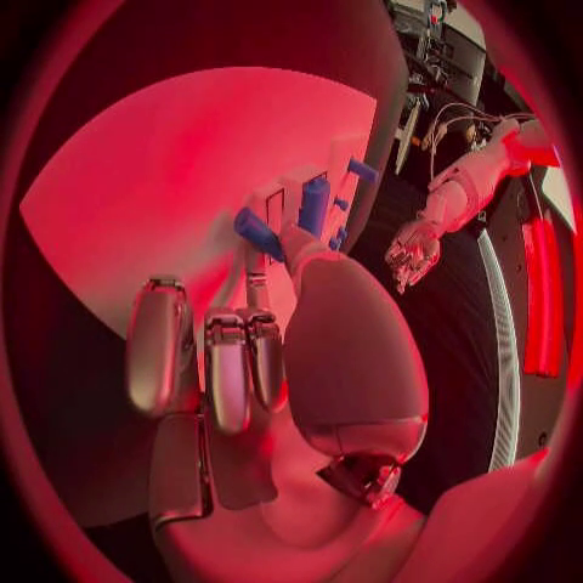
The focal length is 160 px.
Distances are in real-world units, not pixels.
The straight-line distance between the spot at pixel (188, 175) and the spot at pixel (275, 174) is 2.7 in.
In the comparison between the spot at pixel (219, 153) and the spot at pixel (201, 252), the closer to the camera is the spot at pixel (219, 153).
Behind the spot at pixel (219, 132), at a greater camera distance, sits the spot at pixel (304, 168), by 2.6 in.
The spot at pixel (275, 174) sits 4.6 in from the camera.
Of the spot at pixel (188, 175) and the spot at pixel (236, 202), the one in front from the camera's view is the spot at pixel (188, 175).
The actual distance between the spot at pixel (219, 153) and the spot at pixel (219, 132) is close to 0.4 in.
